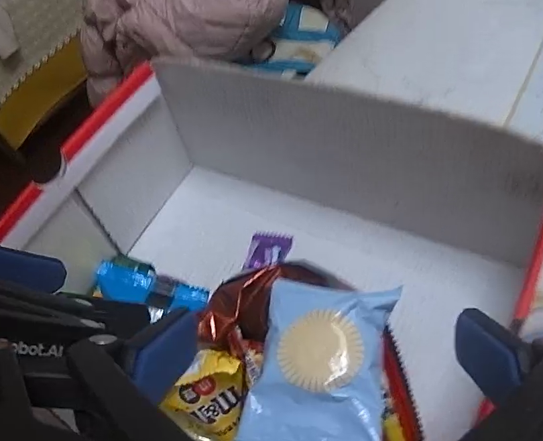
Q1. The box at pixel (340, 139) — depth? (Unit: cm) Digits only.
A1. 29.3

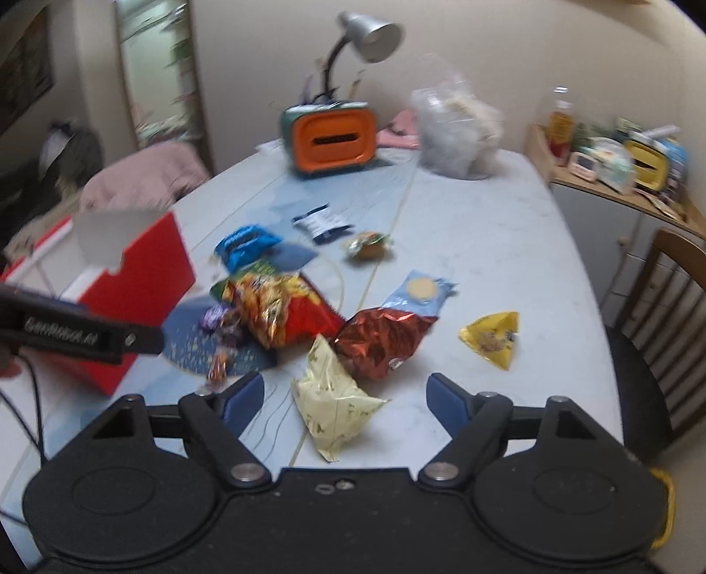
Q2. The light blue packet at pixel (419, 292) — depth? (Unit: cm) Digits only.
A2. 35.8

